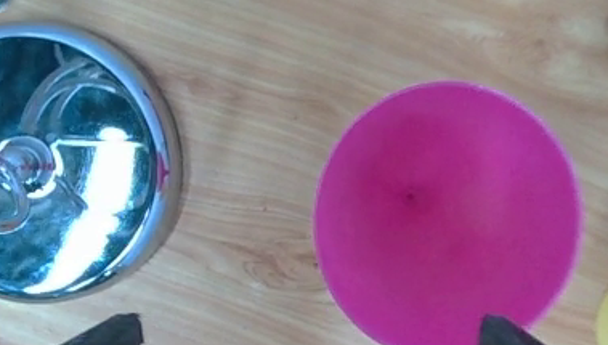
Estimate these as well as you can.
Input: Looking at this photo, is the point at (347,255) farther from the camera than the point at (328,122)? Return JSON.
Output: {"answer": false}
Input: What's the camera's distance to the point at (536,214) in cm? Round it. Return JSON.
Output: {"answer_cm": 21}
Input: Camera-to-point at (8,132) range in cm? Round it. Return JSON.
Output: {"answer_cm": 36}
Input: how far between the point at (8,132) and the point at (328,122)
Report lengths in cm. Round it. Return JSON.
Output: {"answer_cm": 16}
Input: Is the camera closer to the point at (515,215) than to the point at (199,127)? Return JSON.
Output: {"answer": true}
